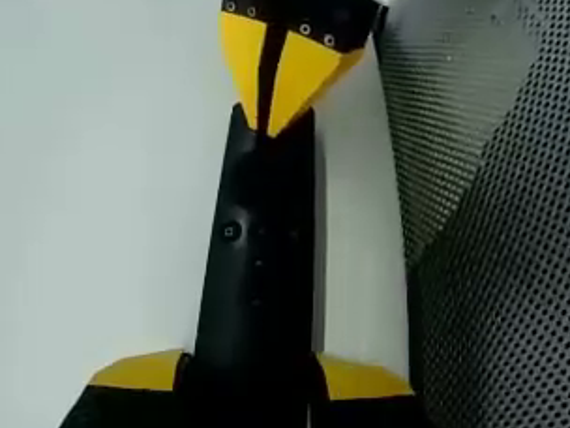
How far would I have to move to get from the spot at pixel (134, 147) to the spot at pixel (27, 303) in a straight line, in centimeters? 8.7 cm
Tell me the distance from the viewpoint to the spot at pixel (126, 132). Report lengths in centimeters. 17.8 cm
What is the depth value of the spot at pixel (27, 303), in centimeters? 13.4 cm
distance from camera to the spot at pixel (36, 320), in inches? 5.2 in
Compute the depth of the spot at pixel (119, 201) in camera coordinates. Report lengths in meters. 0.160 m
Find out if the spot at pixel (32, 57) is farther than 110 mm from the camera yes
